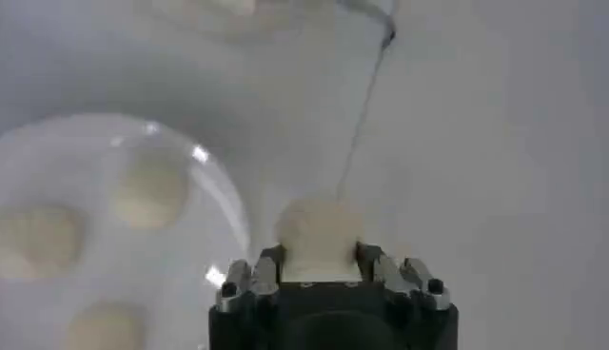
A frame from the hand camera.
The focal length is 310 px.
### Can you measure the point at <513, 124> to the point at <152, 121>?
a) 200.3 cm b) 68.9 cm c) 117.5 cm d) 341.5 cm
b) 68.9 cm

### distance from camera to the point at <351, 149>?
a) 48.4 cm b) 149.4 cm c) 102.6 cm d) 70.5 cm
a) 48.4 cm

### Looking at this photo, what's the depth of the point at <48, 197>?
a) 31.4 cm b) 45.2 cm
a) 31.4 cm

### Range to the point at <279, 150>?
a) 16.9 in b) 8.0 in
a) 16.9 in

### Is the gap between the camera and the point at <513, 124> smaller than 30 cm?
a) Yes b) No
b) No

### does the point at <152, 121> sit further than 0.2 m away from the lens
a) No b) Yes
b) Yes

